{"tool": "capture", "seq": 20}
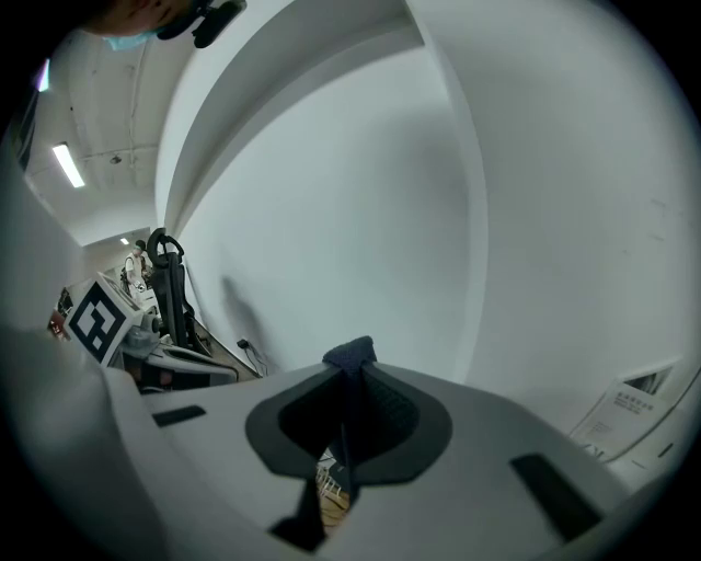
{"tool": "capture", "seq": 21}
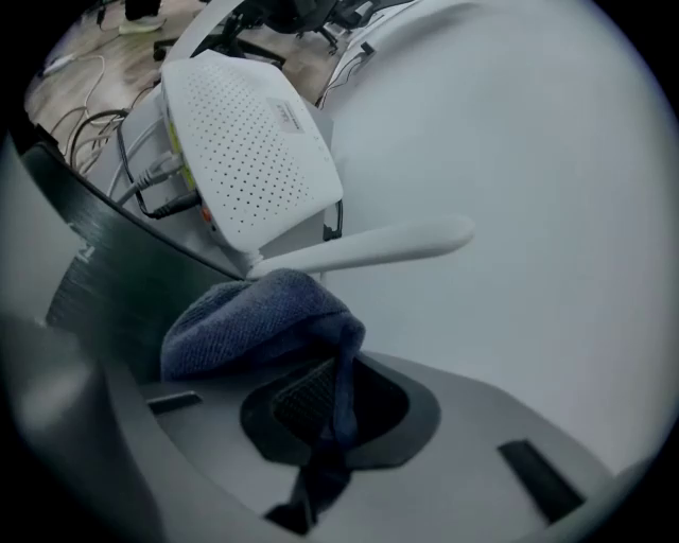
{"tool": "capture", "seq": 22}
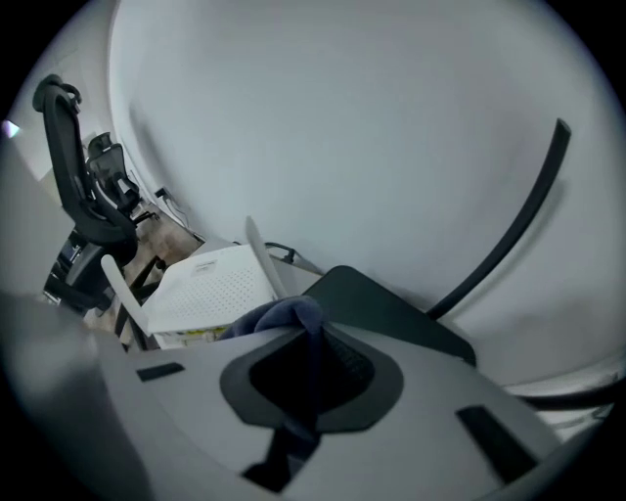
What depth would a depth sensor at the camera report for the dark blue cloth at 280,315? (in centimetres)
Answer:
9.9
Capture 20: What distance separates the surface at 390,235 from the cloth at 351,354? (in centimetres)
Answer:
26.4
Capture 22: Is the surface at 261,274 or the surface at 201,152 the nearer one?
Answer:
surface at 261,274
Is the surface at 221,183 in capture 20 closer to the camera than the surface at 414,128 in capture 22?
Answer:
nope
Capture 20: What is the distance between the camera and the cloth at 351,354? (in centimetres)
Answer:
10.4
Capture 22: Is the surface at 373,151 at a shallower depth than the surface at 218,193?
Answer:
yep
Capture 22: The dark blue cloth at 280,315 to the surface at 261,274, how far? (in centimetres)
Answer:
8.6
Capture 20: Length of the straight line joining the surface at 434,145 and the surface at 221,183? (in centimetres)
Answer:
82.3
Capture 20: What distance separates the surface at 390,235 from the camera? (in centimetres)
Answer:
31.6
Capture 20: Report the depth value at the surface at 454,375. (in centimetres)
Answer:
33.9
